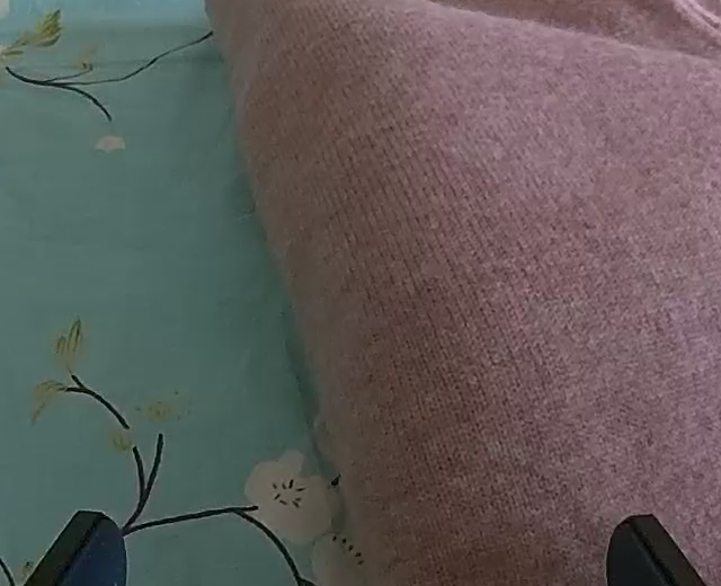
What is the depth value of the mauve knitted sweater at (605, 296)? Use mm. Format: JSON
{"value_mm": 151}
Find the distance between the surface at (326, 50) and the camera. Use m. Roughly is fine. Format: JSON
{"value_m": 0.20}
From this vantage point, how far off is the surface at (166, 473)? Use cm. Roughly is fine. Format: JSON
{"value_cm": 19}
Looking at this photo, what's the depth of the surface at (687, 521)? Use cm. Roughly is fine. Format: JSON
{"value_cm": 13}
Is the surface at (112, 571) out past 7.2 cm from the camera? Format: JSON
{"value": true}
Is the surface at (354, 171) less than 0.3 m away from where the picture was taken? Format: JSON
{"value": true}
